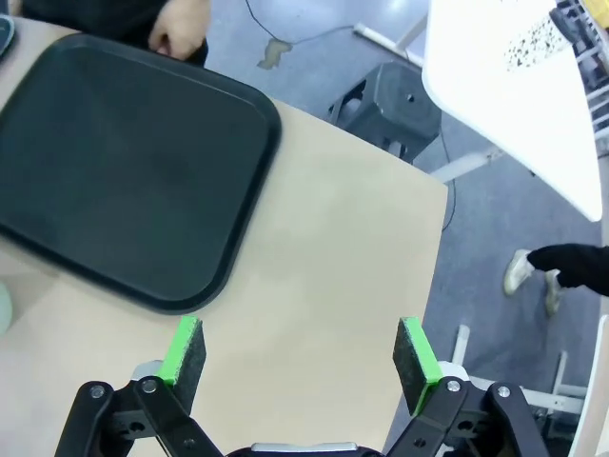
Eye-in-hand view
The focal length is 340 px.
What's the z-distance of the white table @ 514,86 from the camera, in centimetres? The camera is 58.7 centimetres from the white table @ 514,86.
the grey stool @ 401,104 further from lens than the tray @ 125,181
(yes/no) yes
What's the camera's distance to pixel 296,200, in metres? It's about 0.384 metres away.
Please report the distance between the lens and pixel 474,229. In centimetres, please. It's 156.7 centimetres away.
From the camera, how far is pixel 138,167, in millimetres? 333 millimetres, roughly.
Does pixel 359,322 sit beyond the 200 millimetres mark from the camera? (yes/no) yes
